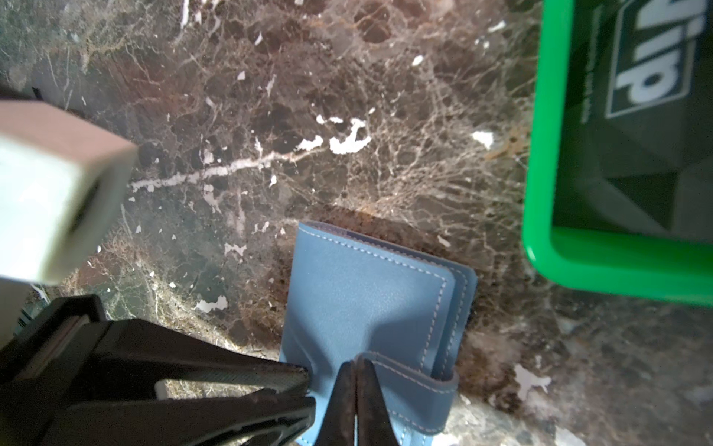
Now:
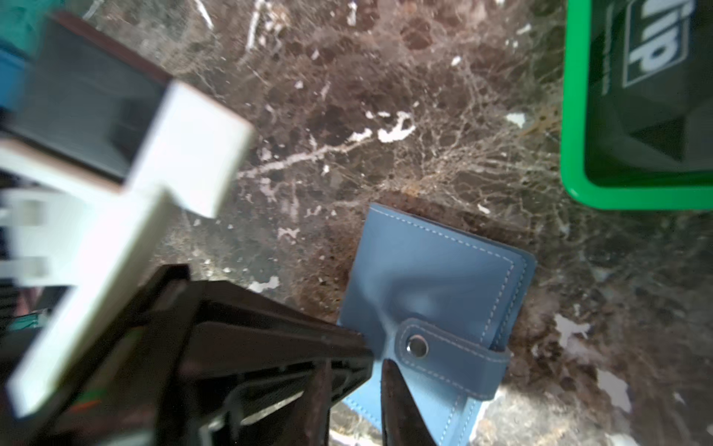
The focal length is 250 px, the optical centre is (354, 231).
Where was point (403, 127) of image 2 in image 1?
[358, 138]
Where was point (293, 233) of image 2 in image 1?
[240, 250]
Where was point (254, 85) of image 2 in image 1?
[191, 72]
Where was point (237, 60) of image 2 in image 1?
[171, 39]
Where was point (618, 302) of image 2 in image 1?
[583, 358]
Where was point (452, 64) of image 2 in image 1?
[414, 64]
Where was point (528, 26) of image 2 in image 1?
[502, 23]
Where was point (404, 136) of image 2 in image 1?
[359, 149]
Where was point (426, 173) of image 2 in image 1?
[383, 194]
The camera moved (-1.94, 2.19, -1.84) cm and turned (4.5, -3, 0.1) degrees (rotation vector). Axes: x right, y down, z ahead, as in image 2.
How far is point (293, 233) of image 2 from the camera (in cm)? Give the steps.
Match in image 1: (240, 250)
Lens distortion: small
Without the rotation = (240, 250) rotated by (-4.5, 3, -0.1) degrees = (255, 269)
Shift in x = 255 - 293 = -38 px
Pixels from centre = 255 - 354 = -99 px
Depth = (focal length × move right - pixels from centre × move ahead) / shift = (250 × (-1.94) - (-99) × (-1.84)) / (-38) = (-485 - 182.16) / (-38) = -667.16 / (-38) = 17.6 cm
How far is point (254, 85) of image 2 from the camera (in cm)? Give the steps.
Match in image 1: (191, 72)
Lens distortion: small, but non-square pixels can throw off triangulation
Estimated depth ≈ 19.0 cm
